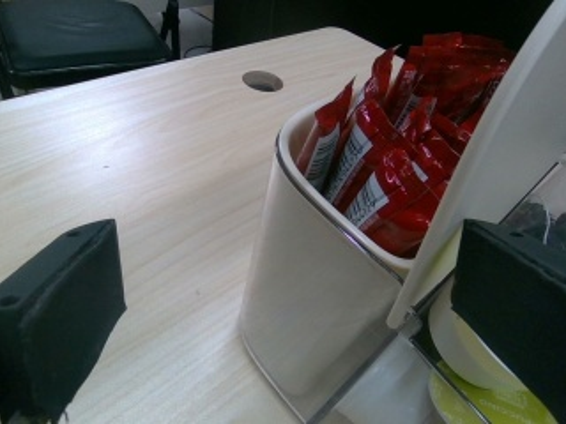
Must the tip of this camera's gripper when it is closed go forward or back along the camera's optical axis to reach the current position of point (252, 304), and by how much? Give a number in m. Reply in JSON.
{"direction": "forward", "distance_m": 0.084}

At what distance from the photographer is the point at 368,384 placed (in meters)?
0.162

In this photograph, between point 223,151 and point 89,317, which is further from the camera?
point 223,151

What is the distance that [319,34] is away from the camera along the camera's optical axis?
59.2 centimetres

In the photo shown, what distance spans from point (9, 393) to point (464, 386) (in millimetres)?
149

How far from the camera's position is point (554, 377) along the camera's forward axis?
0.069 meters

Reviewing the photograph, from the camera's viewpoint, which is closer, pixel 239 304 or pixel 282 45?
pixel 239 304

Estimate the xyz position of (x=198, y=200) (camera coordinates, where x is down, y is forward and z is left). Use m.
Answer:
(-0.009, 0.300, 0.067)

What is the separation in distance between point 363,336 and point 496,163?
0.234 ft

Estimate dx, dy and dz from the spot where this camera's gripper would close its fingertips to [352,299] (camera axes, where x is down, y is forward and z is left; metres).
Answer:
(0.022, 0.018, -0.024)

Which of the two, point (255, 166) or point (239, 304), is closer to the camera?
point (239, 304)

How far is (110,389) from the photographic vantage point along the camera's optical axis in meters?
0.194

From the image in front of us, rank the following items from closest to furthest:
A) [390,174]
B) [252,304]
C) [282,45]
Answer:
[390,174]
[252,304]
[282,45]

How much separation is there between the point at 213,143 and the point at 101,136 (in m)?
0.099

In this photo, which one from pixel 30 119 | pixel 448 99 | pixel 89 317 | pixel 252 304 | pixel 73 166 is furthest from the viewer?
pixel 30 119

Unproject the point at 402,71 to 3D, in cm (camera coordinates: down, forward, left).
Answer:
(-6.2, 17.5, -5.2)

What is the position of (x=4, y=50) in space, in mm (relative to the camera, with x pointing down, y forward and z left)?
(-376, 828, 645)

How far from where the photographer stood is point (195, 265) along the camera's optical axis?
25.9cm

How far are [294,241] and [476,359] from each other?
0.250 feet

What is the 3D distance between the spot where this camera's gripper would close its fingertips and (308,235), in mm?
22

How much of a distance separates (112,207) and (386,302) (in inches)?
8.84

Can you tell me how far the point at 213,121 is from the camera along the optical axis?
14.88 inches

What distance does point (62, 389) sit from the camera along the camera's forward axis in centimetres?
6.6

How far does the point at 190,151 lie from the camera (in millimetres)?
339

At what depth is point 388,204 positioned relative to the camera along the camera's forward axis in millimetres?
113

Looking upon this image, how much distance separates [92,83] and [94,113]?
0.057 metres

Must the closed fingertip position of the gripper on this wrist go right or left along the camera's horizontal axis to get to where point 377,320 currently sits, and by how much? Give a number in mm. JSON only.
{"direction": "right", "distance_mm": 31}
